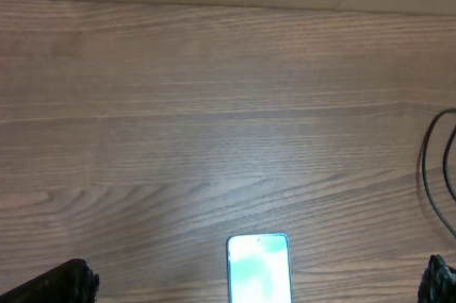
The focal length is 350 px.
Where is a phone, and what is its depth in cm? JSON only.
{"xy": [259, 280], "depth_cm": 42.3}
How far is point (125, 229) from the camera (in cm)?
41.1
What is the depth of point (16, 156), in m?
0.406
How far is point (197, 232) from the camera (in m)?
0.427
